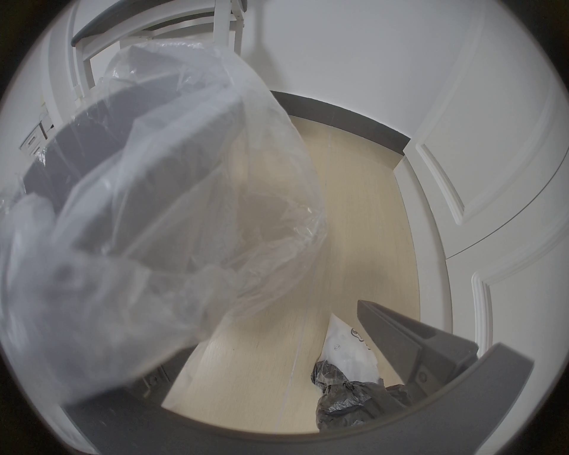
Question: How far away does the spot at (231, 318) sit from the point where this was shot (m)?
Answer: 0.206m.

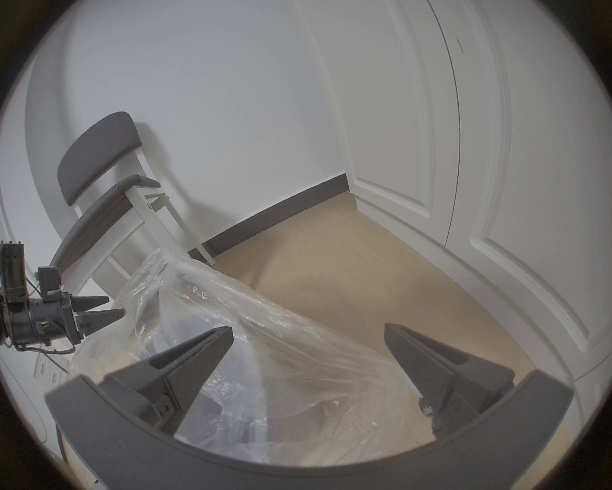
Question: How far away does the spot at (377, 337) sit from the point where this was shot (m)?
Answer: 0.292m.

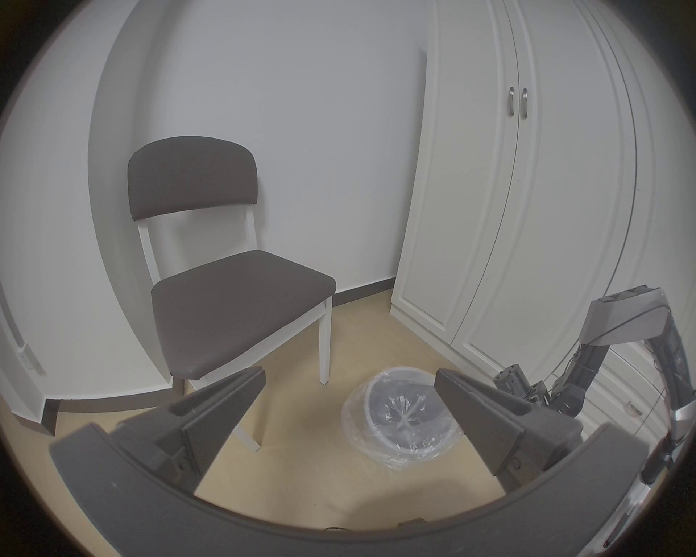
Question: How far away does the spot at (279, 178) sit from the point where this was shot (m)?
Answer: 0.638m.

